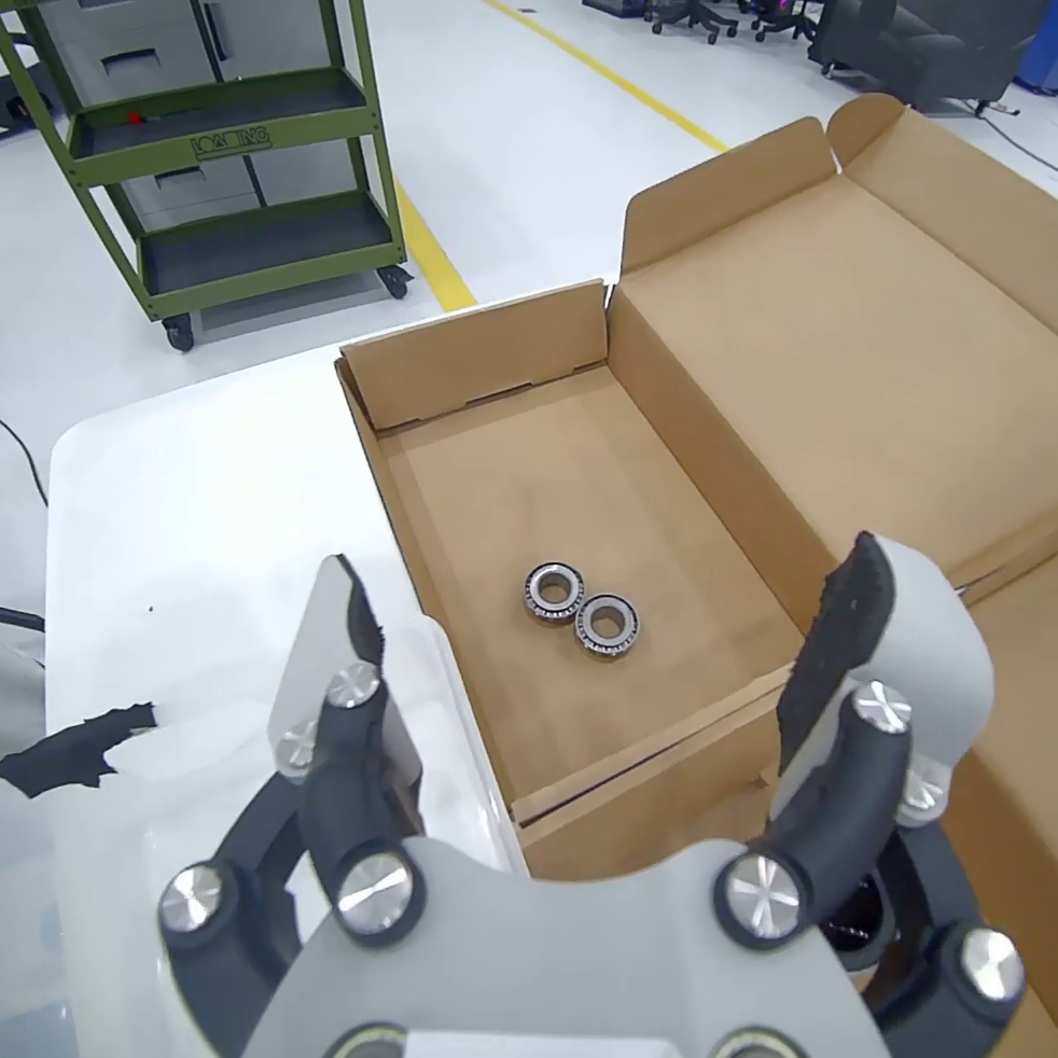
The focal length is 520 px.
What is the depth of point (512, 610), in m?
0.32
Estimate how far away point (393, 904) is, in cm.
5.4
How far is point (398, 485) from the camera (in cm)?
36.4
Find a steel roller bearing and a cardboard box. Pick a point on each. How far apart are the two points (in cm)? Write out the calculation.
Steel roller bearing: pixel (554, 587), depth ≈ 32.9 cm
Cardboard box: pixel (904, 347), depth ≈ 32.2 cm
Gap across the image ≈ 27.3 cm
Depth gap = 32.9 − 32.2 = 0.7 cm
Straight-line distance = √(gap across the image² + depth gap²) = √(27.3² + 0.7²) = 27.3 cm
